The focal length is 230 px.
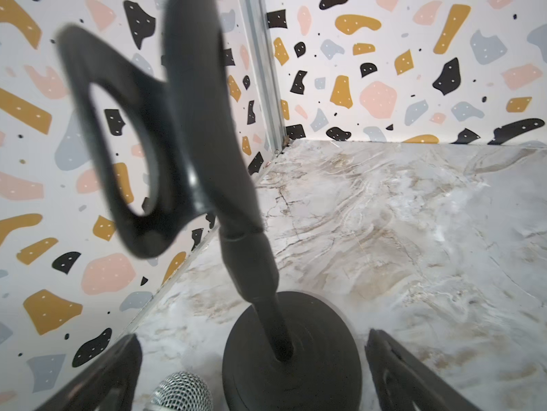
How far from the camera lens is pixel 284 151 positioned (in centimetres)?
47.9

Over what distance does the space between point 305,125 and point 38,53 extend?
42.2 centimetres

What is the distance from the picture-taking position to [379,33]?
365 mm

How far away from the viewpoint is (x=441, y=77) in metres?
0.365

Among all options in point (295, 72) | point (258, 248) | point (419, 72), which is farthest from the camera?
point (295, 72)

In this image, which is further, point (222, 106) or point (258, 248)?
point (258, 248)

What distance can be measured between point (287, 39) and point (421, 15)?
7.87 inches

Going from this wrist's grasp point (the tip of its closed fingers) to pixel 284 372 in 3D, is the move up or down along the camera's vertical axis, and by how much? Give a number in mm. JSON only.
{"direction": "down", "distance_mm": 67}

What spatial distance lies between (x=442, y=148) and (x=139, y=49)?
1.460 feet

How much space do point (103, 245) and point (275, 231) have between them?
219mm

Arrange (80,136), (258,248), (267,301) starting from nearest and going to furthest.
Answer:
1. (258,248)
2. (267,301)
3. (80,136)

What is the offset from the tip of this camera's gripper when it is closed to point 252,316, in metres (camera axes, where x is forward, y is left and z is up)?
(0.120, 0.013, -0.044)

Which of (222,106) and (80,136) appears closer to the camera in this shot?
(222,106)

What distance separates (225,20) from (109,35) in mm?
199

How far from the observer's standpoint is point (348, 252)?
0.267 m

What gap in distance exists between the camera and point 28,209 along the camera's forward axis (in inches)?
8.21

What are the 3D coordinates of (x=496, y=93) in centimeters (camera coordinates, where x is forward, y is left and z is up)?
(35.0, -30.5, 14.4)

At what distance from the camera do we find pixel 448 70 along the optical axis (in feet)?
1.169

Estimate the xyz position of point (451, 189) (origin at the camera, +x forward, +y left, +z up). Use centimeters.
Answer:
(31.0, -22.1, 1.8)

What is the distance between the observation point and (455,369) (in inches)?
6.92

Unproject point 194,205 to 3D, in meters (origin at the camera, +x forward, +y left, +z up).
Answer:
(0.063, 0.022, 0.000)

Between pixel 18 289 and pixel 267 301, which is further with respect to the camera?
pixel 18 289

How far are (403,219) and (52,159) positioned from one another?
0.393 metres

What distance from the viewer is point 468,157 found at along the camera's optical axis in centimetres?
34.7

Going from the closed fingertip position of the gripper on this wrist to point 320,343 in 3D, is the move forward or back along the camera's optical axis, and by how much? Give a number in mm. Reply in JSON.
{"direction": "forward", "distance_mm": 94}

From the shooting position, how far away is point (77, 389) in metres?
0.059

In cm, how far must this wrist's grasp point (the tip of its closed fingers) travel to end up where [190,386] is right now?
10.8
